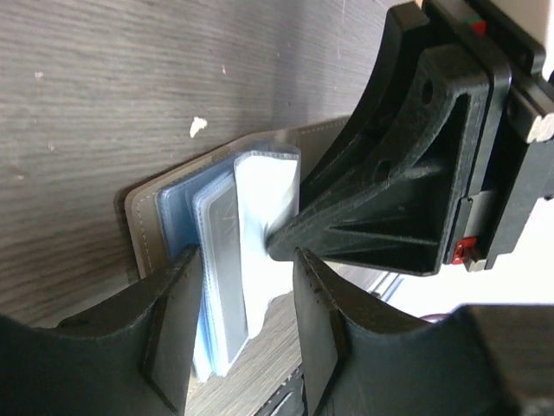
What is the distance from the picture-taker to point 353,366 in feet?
0.201

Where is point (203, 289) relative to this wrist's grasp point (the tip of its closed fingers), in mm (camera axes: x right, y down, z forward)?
(-18, 15, 2)

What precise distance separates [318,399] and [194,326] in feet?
0.165

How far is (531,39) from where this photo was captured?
110 millimetres

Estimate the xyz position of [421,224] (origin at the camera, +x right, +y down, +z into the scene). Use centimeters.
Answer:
(6.2, 0.7, 16.5)

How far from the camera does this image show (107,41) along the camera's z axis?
0.353ft

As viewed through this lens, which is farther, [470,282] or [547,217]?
[470,282]

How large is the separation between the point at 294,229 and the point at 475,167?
7.8 cm

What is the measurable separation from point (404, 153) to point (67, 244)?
4.45 inches

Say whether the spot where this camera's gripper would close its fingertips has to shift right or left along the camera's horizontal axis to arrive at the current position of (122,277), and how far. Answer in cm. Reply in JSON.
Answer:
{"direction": "left", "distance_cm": 4.3}

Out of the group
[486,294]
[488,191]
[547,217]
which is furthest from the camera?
[486,294]

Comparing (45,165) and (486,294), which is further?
(486,294)

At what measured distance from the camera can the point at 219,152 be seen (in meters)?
0.163

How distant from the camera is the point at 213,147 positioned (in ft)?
0.523

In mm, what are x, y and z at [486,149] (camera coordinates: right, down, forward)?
(66, -18, 122)

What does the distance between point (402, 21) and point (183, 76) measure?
81mm

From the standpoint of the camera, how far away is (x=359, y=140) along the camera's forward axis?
0.167m

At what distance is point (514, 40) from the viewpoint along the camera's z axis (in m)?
0.112

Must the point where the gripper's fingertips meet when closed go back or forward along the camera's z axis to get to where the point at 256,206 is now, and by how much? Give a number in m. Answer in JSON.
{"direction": "forward", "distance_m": 0.026}

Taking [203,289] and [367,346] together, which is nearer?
[367,346]

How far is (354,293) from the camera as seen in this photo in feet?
0.314

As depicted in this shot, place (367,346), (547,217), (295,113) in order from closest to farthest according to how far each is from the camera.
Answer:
(367,346)
(295,113)
(547,217)

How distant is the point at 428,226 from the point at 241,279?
0.086 metres

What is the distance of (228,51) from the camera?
0.156 metres

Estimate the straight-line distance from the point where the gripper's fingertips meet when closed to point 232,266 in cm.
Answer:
2.0

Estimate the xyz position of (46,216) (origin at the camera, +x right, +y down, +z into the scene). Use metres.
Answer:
(-0.066, 0.002, 0.102)

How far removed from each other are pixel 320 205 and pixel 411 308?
0.598 m
